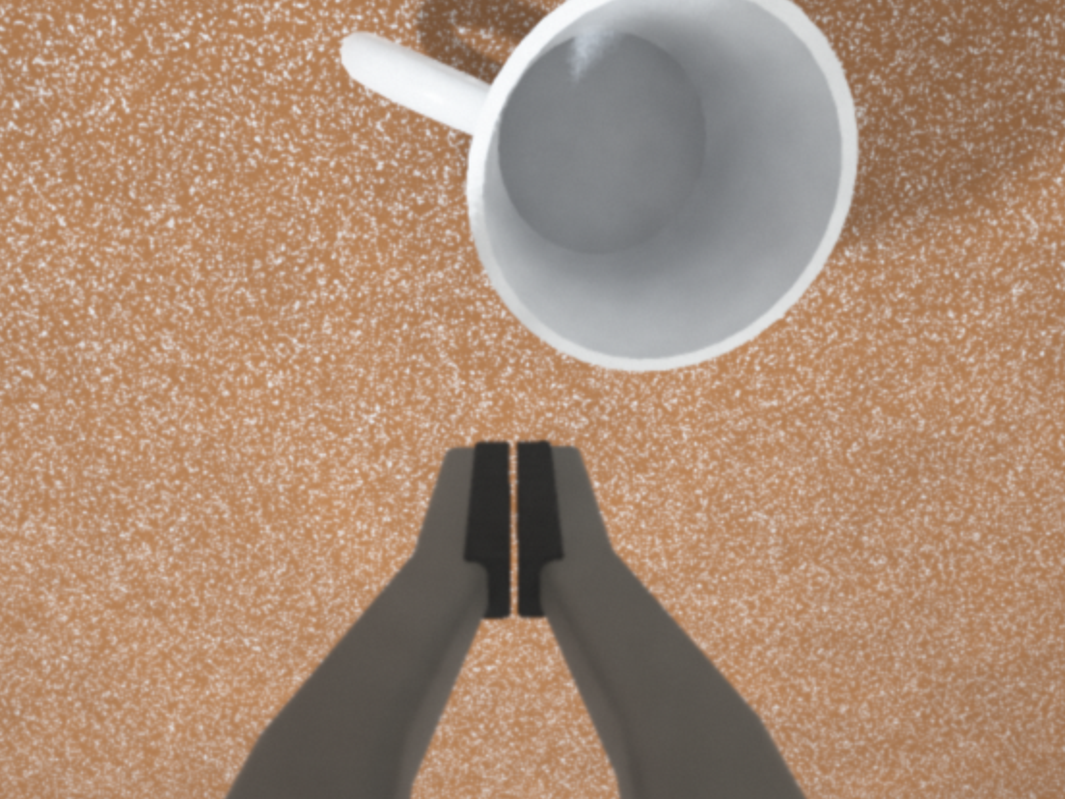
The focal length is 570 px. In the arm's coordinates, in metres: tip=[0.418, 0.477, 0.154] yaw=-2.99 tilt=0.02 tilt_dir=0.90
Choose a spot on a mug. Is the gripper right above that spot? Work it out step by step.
Mug: at (647, 163)
Where the gripper would land: (516, 270)
Gap right in the picture: about 0.045 m
Gap up in the picture: about 0.040 m
Picture right, in the arm's axes = (cos(yaw), sin(yaw)) = (cos(-2.99), sin(-2.99)) = (-0.989, -0.151)
Picture up, in the arm's axes = (-sin(yaw), cos(yaw)) = (0.151, -0.989)
Move = gap right * picture right + gap up * picture up = 0.045 * (-0.989, -0.151) + 0.040 * (0.151, -0.989) = (-0.038, -0.046) m
New position = tip + move = (0.418, 0.477) + (-0.038, -0.046) = (0.380, 0.431) m
Length of the move = sqrt((-0.038)^2 + (-0.046)^2) = 0.060 m
Lined up (within 0.02 m)? 0.060 >= 0.02, so no
